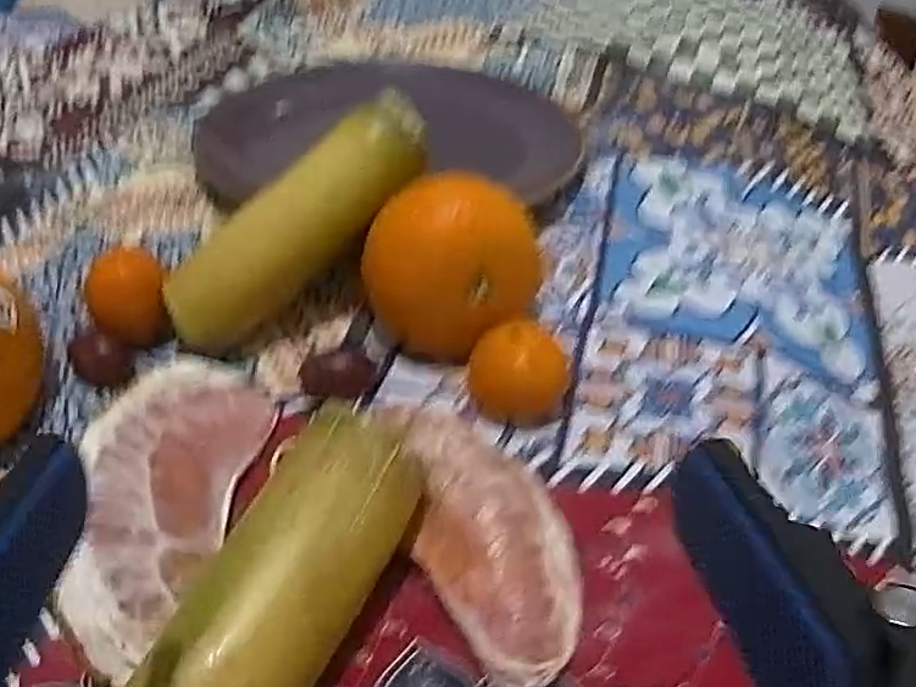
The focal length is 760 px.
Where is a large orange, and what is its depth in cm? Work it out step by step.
Position in the image: (455, 249)
Edges: (377, 317), (523, 206)
Size in the image = sqrt((523 - 377)^2 + (317 - 206)^2) = 183 px
Real size ≈ 6.4 cm
Distance = focal length * real size / size in the image = 760 * 6.4 / 183 = 26.6 cm
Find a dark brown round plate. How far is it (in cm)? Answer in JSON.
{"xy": [489, 128], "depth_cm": 38.9}
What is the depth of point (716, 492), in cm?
9.3
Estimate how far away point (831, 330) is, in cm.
27.3
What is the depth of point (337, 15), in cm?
54.7
